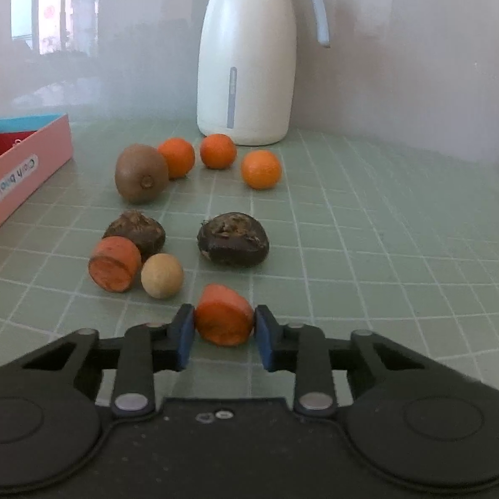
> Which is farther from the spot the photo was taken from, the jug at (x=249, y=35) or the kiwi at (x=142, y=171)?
The jug lies farther out.
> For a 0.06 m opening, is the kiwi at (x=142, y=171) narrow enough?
Yes.
